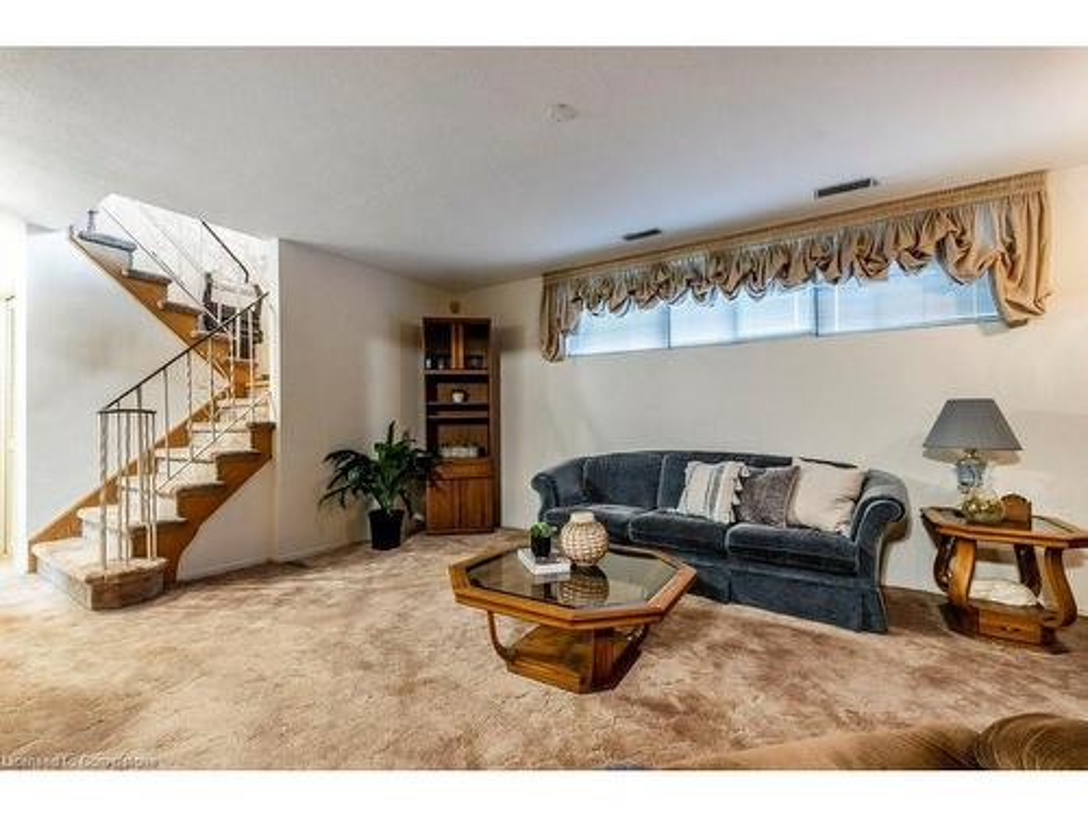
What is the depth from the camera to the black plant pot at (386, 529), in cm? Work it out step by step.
Edges: (385, 508), (385, 550)
True span across the view ≈ 34.3 cm
Span in the image = 550 − 508 = 42 px
Focal length ≈ 500 px
Depth = focal length × true span / span in the image = 500 × 34.3 / 42 = 408.3 cm
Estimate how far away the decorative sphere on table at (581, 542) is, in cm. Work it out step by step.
Edges: (584, 510), (584, 566)
True span across the view ≈ 26.1 cm
Span in the image = 566 − 510 = 56 px
Depth = focal length × true span / span in the image = 500 × 26.1 / 56 = 233.0 cm
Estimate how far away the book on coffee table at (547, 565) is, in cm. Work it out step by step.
Edges: (516, 556), (570, 572)
True span across the view ≈ 25.8 cm
Span in the image = √((570 − 516)² + (572 − 556)²) = 56 px
Depth = focal length × true span / span in the image = 500 × 25.8 / 56 = 230.4 cm
